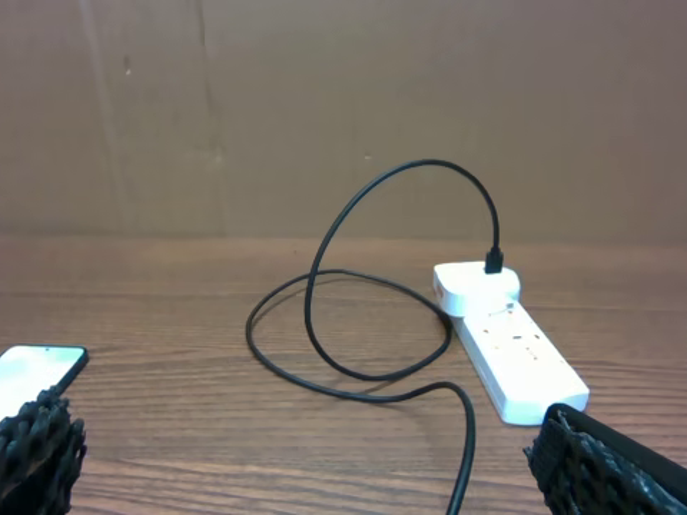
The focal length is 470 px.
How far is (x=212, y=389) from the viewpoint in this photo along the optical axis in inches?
14.34

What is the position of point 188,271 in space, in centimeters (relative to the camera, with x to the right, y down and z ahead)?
(-18.5, 1.6, 54.3)

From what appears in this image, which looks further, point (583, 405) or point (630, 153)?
point (630, 153)

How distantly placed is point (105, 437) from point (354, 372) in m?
0.19

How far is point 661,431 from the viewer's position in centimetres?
33.7

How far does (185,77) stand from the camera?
1.809 feet

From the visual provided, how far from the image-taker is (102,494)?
27.9cm

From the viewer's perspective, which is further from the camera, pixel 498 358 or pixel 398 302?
pixel 398 302

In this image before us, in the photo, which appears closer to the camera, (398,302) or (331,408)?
(331,408)

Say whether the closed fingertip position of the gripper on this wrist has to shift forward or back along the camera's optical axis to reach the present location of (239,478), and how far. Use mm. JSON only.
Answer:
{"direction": "forward", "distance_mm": 198}

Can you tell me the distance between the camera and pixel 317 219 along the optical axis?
0.63 m

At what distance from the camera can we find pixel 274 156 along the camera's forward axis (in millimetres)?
593

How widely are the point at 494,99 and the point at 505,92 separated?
0.01 m

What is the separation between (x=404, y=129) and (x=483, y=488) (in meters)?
0.41

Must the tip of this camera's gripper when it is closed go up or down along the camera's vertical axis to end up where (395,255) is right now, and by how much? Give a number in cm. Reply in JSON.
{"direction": "up", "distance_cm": 3.7}

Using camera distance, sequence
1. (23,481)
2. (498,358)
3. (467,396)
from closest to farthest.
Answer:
(23,481) → (467,396) → (498,358)

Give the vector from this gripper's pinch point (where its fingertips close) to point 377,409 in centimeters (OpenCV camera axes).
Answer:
(3.1, 7.9, 25.5)

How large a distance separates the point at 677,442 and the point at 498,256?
179 millimetres

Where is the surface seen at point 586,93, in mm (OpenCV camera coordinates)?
(280, -190, 551)

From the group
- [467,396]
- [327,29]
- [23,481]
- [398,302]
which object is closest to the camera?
[23,481]

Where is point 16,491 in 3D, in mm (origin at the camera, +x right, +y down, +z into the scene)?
(-53, 38, 71)

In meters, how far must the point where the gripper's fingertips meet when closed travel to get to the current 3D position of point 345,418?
0.26

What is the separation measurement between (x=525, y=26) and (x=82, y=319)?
0.57 meters

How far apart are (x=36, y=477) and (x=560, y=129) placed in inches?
24.22

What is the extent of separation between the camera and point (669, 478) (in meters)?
0.07

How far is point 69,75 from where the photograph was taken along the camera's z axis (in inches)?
21.72

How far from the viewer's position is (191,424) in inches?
13.05
